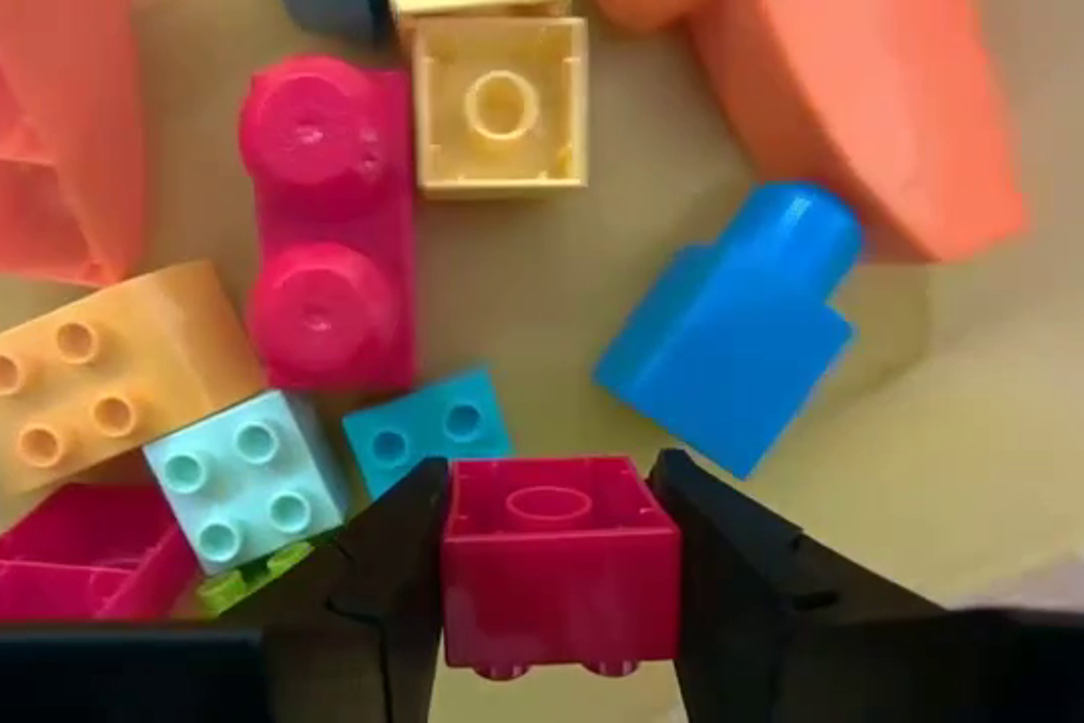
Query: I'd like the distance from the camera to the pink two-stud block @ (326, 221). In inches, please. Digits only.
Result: 4.7
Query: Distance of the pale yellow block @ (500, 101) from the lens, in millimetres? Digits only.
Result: 125
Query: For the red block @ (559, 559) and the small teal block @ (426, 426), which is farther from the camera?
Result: small teal block
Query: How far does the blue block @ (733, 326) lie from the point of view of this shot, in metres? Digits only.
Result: 0.125
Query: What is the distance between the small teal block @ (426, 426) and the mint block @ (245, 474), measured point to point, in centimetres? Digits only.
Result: 3.9
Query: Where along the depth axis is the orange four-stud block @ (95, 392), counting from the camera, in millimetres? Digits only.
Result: 132
